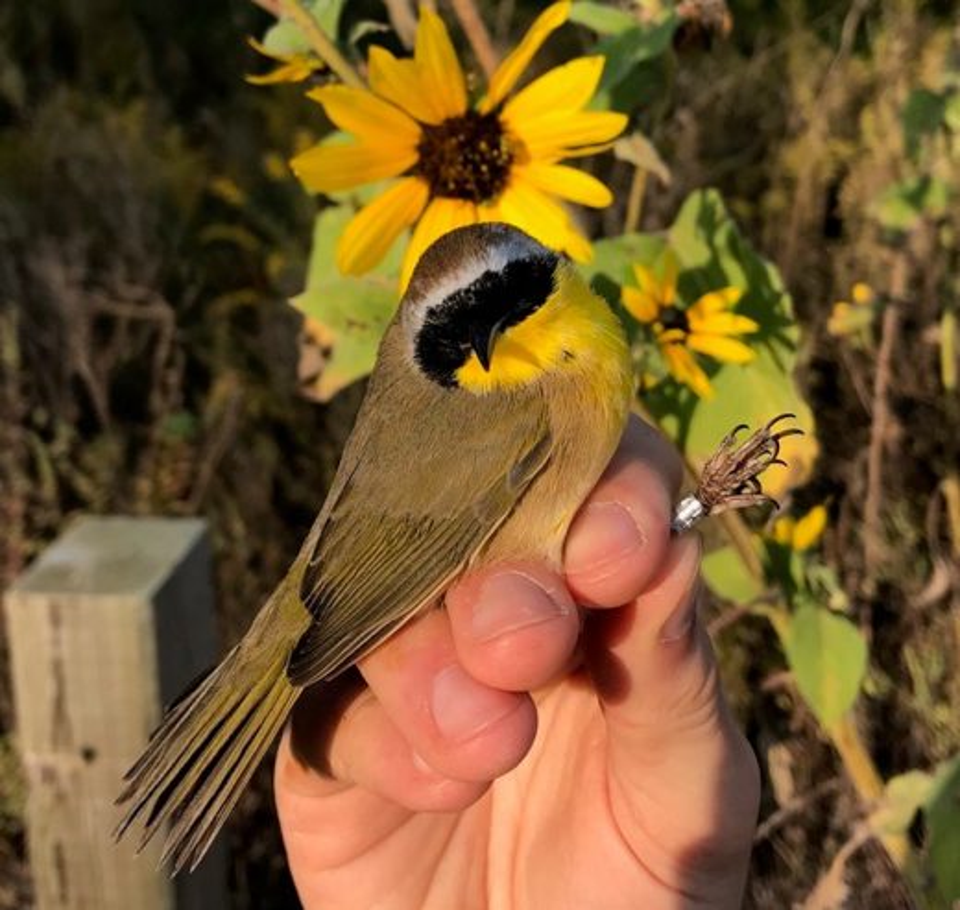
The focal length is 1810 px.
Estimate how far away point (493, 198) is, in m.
0.26
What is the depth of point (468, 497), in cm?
26.7
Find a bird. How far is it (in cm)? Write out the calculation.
Position in the image: (410, 501)
Endpoints: (144, 844), (582, 279)
Apparent size = √((582 − 144)² + (844 − 279)²) = 715 px
Real size ≈ 10.5 cm
Distance = focal length × real size / apparent size = 1810 × 10.5 / 715 = 26.6 cm
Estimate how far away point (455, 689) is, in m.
0.25
